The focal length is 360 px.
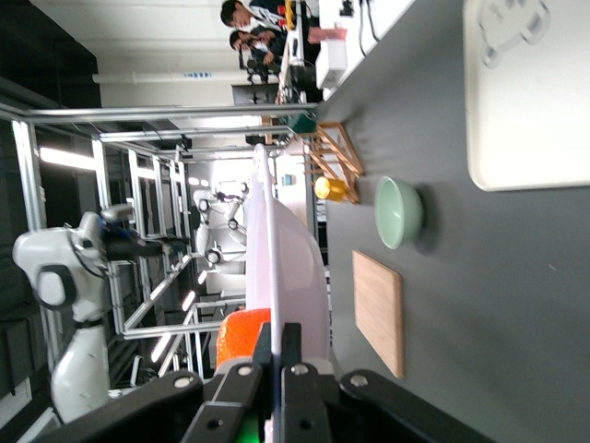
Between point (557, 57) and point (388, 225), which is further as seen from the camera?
point (388, 225)

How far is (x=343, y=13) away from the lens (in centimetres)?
104.2

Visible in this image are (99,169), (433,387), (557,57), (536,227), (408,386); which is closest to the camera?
(557,57)

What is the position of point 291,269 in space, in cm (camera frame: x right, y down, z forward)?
(-0.3, 2.3, 17.2)

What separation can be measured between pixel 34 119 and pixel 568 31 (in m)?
1.617

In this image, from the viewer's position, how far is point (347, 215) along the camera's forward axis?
1208 millimetres

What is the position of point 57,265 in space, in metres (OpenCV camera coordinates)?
(-0.517, 0.092, 0.759)

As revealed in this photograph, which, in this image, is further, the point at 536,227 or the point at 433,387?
the point at 433,387

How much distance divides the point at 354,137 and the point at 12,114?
1.231 meters

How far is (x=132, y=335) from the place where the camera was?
6.905 feet

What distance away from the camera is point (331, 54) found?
3.712 ft

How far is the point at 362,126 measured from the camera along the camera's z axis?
38.66 inches

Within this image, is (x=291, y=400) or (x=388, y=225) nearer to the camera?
(x=291, y=400)

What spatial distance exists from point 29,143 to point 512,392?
63.95 inches

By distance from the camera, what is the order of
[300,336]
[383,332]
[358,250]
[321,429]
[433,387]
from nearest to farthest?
[321,429]
[300,336]
[433,387]
[383,332]
[358,250]

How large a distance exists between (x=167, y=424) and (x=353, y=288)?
3.632 ft

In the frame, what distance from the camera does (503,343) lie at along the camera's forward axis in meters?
0.453

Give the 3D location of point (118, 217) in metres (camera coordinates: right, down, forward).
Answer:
(-0.388, -0.011, 0.767)

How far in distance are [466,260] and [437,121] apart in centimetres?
23.3

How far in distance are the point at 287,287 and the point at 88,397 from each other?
0.940 m

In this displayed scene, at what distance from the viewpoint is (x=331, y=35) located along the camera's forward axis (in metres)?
1.125

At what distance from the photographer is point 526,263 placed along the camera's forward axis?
406mm

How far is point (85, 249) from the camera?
29.54 inches
